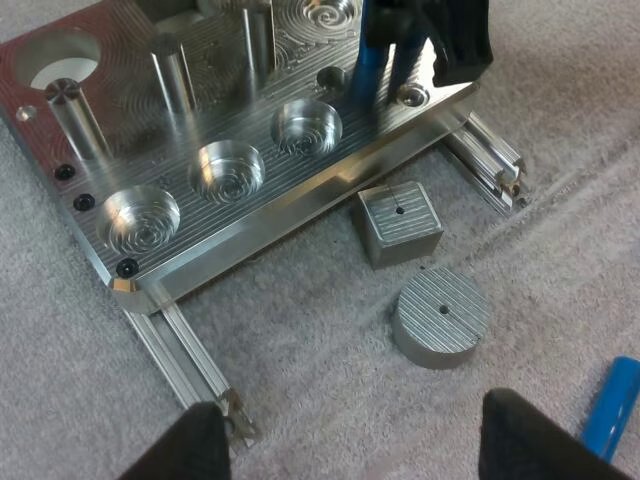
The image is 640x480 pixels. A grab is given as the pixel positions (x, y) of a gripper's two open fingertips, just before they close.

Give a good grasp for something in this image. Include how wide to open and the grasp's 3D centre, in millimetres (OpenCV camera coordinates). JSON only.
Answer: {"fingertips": [[44, 146], [119, 116]], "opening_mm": 40, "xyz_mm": [-129, -62, 316]}

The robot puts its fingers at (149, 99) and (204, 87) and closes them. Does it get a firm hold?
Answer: Yes

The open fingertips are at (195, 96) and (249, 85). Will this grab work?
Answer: No

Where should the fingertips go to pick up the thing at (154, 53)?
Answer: [[139, 94], [210, 79]]

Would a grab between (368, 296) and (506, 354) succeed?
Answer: Yes

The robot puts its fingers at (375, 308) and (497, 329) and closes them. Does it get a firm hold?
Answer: Yes

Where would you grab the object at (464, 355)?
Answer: [[380, 293], [495, 355]]

